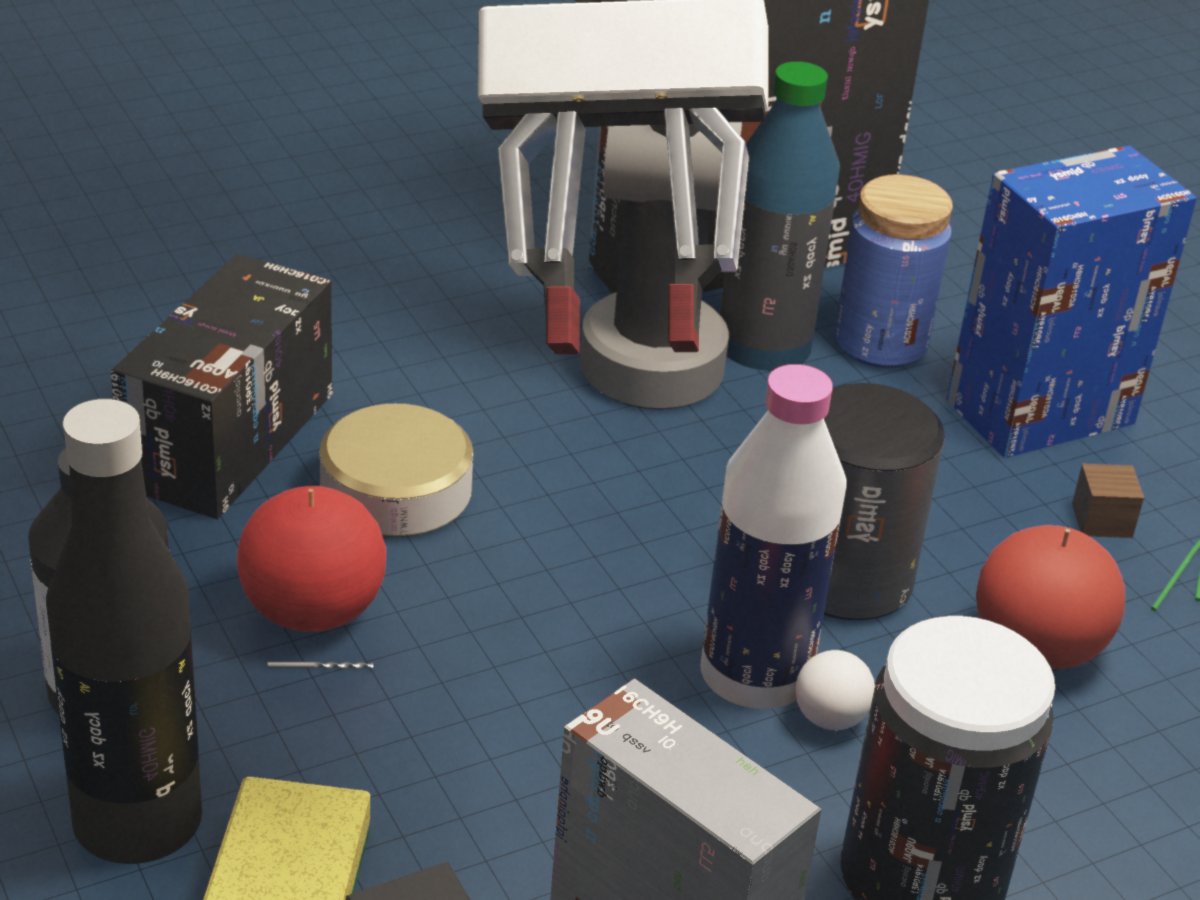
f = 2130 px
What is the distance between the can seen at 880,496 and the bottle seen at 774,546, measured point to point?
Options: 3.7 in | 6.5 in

3.7 in

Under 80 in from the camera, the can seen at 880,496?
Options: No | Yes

Yes

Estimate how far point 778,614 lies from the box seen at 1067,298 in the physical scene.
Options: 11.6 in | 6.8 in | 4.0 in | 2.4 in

11.6 in

